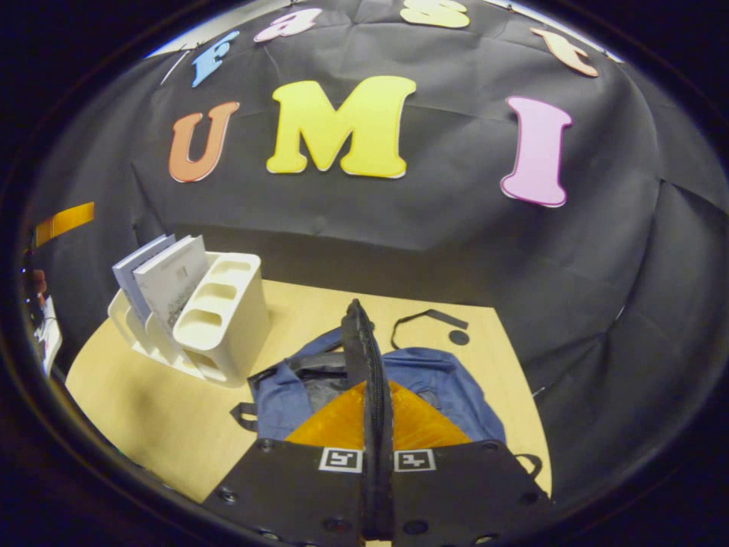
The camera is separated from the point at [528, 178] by 438 millimetres.
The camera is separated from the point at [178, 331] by 329 millimetres.
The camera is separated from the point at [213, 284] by 428 millimetres.
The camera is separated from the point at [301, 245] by 676 millimetres.
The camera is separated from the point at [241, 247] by 718 millimetres.
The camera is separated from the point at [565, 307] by 553 millimetres.
